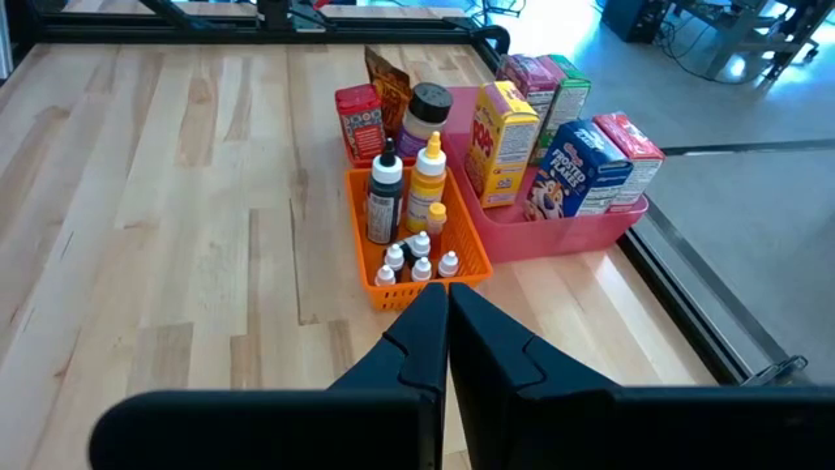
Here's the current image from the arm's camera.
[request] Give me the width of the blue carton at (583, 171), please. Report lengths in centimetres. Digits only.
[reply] 8.0
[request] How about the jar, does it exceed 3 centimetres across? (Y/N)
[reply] Y.
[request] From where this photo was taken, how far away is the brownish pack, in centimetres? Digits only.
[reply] 48.6
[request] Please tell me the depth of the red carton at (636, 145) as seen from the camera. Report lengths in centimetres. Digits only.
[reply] 40.2
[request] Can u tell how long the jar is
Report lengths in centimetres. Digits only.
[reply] 7.8
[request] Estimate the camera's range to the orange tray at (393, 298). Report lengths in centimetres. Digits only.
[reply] 37.2
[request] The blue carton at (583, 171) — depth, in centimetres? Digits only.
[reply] 39.4
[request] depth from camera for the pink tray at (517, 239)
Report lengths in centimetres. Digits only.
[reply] 42.2
